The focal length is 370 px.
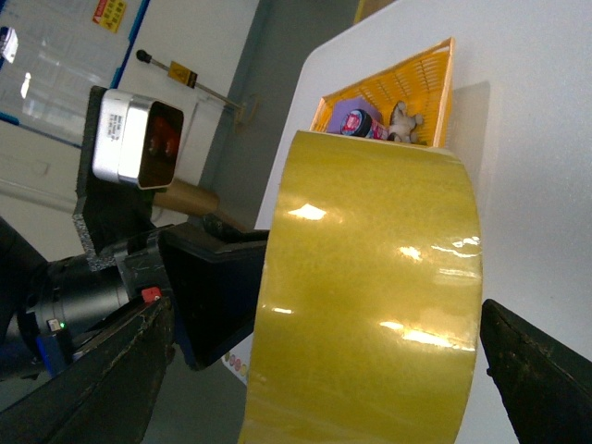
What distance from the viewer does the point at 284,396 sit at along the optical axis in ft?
0.275

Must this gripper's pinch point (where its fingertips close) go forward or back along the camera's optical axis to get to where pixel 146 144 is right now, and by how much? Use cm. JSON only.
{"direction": "forward", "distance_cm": 4.0}

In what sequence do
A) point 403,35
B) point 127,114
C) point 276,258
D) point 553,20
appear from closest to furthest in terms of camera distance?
1. point 276,258
2. point 127,114
3. point 553,20
4. point 403,35

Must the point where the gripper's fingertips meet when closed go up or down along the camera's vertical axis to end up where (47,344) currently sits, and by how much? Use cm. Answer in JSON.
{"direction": "down", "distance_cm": 2.7}

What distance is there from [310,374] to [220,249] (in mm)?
78

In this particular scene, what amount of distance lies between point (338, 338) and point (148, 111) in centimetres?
10.9

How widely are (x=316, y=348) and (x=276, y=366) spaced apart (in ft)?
0.034

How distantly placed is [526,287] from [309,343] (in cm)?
37.0

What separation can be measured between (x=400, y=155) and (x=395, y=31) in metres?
0.693

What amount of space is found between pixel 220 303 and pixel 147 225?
6.4 centimetres

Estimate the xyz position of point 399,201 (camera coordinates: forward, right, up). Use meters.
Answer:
(0.086, 0.024, 0.006)

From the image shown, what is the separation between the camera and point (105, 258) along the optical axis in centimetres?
14.6

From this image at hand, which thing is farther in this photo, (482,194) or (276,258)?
(482,194)

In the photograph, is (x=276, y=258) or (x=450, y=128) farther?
(x=450, y=128)

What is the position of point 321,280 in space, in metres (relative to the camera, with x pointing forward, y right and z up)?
(0.080, 0.006, -0.012)

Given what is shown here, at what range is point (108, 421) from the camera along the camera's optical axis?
0.232 feet

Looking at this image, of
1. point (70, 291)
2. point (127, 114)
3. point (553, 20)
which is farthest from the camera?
point (553, 20)

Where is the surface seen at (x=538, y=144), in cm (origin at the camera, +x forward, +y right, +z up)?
(40.4, 26.9, 9.0)

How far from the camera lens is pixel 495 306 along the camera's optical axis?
9.3 centimetres

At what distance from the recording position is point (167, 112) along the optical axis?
151mm

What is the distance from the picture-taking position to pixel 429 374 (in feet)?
0.257

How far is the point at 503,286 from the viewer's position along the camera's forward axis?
38.6 centimetres

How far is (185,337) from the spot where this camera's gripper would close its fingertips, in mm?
69

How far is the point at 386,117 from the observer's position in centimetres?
60.1

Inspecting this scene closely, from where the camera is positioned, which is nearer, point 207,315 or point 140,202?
point 207,315

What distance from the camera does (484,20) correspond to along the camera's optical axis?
518 mm

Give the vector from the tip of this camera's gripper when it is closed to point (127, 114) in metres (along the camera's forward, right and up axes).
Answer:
(0.036, -0.071, 0.064)
